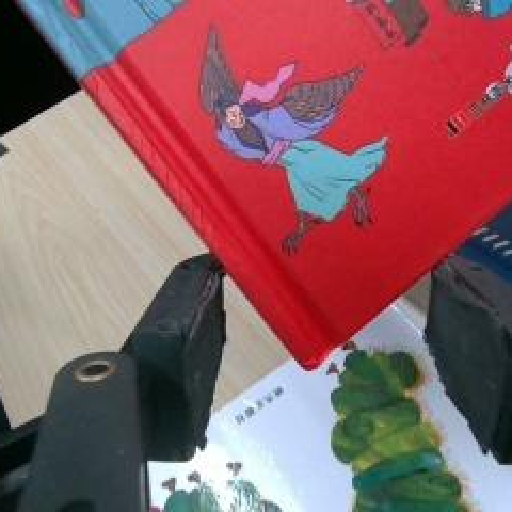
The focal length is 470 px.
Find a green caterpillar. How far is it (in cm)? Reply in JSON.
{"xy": [385, 442], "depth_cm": 19.1}
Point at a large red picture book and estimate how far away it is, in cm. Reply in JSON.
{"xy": [340, 124], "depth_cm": 8.7}
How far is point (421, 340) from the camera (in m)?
0.215
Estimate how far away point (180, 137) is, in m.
0.083
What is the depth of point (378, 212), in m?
0.088
